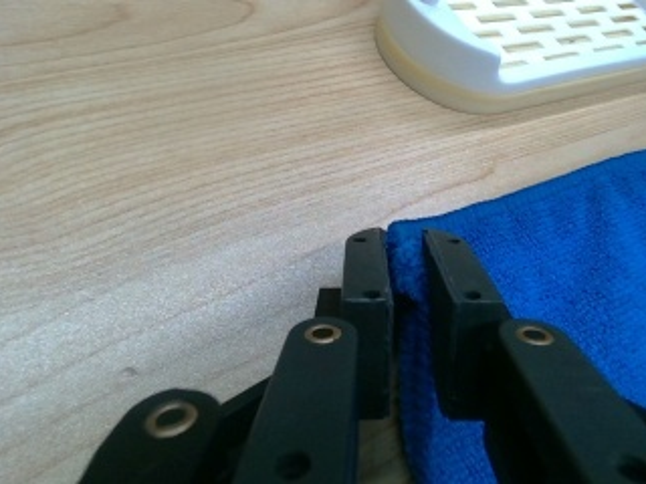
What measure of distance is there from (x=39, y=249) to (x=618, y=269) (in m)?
0.149

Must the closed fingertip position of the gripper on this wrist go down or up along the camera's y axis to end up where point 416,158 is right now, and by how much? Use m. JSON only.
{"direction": "up", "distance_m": 0.034}

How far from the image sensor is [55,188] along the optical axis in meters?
0.110

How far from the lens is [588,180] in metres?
0.148

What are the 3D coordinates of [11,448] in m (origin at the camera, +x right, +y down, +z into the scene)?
(-0.056, 0.038, 0.084)

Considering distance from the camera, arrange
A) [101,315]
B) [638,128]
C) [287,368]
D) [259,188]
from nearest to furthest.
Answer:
[287,368]
[101,315]
[259,188]
[638,128]

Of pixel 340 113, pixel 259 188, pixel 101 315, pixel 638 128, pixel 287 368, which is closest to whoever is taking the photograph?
pixel 287 368

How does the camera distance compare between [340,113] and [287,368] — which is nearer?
[287,368]

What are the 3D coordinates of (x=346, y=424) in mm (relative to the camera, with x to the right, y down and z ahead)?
(3, 21, 51)

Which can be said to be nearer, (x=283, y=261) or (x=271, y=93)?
(x=283, y=261)

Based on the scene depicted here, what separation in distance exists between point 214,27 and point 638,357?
0.522 feet

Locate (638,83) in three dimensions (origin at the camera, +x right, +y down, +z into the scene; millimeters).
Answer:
(148, -75, 192)

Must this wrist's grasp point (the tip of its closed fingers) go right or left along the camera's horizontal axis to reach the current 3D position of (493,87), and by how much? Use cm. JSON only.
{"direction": "right", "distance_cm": 3.8}

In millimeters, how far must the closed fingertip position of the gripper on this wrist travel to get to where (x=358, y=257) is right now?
26

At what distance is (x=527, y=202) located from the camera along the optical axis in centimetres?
13.1

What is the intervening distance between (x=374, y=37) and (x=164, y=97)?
3.25 inches

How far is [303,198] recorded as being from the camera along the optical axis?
12.3cm

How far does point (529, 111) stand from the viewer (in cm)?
16.4

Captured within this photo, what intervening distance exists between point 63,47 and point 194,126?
0.046 meters

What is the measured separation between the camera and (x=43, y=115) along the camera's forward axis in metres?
0.120

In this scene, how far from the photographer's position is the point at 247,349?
0.100 metres

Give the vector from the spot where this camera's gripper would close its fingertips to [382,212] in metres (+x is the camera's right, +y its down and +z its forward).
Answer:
(-0.002, -0.015, 0.015)

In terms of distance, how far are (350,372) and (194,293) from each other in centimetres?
5.6

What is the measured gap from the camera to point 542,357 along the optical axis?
0.197 feet

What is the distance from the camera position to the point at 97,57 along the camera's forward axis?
13.3cm

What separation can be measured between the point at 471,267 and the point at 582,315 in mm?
43

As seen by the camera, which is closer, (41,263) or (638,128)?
(41,263)
